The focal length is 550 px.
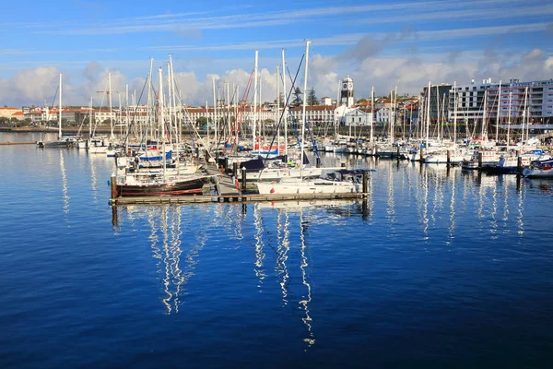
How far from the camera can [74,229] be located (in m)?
30.5

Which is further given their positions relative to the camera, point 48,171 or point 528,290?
point 48,171

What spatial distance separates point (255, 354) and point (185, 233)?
592 inches

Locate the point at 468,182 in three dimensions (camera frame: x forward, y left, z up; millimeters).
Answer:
(52375, -18330, 220)

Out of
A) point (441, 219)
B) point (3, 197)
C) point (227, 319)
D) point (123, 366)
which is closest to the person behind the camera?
point (123, 366)

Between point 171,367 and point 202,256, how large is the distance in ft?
34.6

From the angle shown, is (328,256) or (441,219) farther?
(441,219)

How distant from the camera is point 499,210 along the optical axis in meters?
36.5

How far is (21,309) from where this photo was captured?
1809 cm

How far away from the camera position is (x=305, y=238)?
1111 inches

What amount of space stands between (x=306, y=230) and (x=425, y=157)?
46.6 m

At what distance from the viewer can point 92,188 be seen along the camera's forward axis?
47.6 m

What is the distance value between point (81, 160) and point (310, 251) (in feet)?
203

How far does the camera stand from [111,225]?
1236 inches

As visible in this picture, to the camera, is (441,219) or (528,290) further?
(441,219)

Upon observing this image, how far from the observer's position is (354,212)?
35219 millimetres

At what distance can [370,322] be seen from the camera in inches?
665

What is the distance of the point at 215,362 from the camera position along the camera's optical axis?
47.2 feet

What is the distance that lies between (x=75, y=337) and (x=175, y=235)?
12.9 metres

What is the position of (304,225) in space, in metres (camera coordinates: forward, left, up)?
(31.27, -1.60, -2.34)

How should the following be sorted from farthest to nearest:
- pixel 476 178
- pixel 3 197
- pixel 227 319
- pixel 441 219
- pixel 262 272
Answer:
pixel 476 178 → pixel 3 197 → pixel 441 219 → pixel 262 272 → pixel 227 319

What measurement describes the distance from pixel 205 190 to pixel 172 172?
498 cm

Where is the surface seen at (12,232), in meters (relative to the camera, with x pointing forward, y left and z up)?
(29.83, 14.34, -2.58)
